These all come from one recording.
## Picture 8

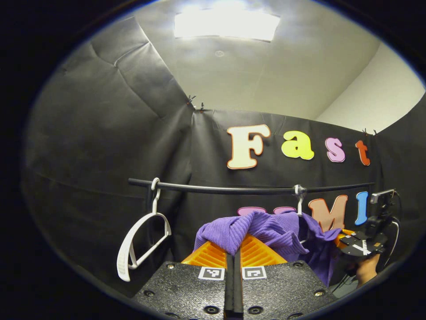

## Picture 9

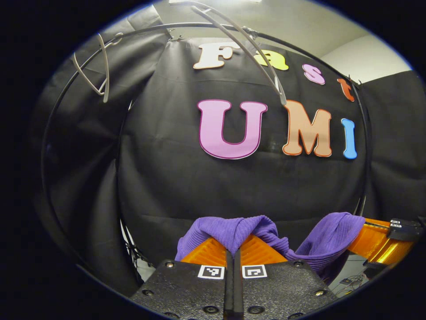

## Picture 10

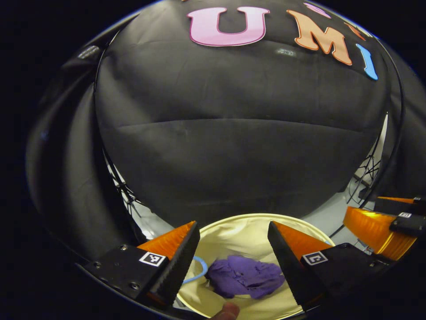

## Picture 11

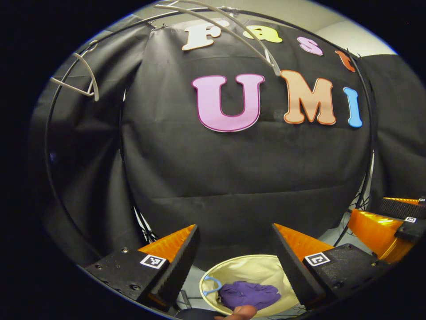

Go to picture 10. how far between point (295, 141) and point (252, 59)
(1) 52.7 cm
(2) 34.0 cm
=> (2)
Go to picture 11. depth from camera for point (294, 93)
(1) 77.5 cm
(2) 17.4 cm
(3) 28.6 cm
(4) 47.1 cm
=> (4)
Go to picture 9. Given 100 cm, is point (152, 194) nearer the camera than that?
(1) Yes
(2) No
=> (1)
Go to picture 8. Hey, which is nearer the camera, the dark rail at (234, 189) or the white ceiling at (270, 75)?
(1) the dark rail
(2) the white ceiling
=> (1)
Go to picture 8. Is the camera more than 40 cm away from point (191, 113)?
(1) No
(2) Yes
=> (2)
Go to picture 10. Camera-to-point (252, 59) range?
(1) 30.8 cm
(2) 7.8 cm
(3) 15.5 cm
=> (1)
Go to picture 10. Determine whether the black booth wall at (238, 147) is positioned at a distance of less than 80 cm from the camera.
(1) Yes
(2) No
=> (1)
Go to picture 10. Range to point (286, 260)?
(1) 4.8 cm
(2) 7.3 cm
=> (2)
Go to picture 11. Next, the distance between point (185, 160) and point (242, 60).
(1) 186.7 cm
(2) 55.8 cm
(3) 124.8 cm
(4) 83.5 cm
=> (2)
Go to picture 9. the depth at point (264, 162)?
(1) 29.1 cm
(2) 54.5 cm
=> (2)
